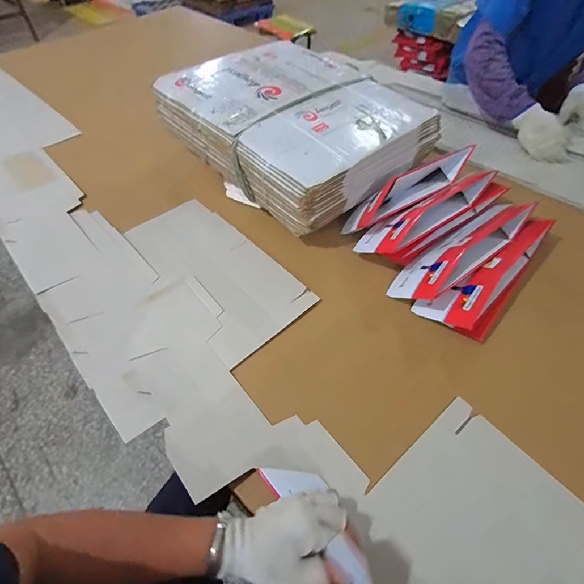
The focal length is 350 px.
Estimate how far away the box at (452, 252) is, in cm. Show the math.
Edges: (393, 297), (534, 203)
Physical span ≈ 31.9 cm
Apparent span = √((534 − 393)² + (297 − 203)²) = 169 px
Depth = focal length × physical span ÷ apparent span = 350 × 31.9 ÷ 169 = 66.1 cm
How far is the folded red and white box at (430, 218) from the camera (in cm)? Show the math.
Edges: (376, 254), (493, 170)
Physical span ≈ 29.3 cm
Apparent span = √((493 − 376)² + (254 − 170)²) = 144 px
Depth = focal length × physical span ÷ apparent span = 350 × 29.3 ÷ 144 = 71.2 cm
